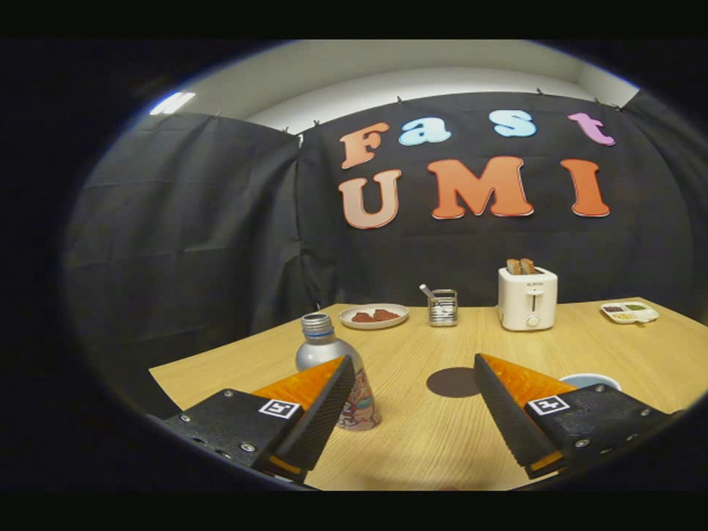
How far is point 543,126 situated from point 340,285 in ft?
4.10

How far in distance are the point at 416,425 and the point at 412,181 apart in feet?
3.11

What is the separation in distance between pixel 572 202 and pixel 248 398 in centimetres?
98.0

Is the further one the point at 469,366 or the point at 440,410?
the point at 469,366

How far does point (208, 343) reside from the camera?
37.26 inches

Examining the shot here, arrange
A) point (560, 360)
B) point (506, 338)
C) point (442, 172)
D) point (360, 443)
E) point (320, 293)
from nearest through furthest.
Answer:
point (360, 443) → point (560, 360) → point (506, 338) → point (442, 172) → point (320, 293)

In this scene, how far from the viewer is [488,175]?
2.409ft

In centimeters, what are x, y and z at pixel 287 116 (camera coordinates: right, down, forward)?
(-59.2, -129.5, 146.7)

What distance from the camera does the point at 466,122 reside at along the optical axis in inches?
29.41

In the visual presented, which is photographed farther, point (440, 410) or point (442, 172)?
point (442, 172)

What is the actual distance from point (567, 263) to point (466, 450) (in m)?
0.80

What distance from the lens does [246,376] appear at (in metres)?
0.40

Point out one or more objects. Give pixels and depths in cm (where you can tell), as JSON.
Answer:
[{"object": "silver bottle", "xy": [329, 352], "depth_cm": 20.3}, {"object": "plate", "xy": [373, 316], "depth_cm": 73.3}, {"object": "light blue cup", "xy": [591, 380]}, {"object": "small divided dish", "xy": [630, 313]}, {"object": "wooden table", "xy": [414, 434], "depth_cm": 20.3}, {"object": "white toaster", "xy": [526, 297], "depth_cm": 40.5}]

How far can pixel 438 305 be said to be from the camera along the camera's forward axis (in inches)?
23.09

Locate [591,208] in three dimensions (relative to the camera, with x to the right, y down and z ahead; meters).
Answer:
(0.806, -0.255, 0.512)

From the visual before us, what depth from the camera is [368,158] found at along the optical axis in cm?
103.4

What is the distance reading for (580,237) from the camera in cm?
55.2

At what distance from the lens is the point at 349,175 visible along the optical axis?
3.620 ft
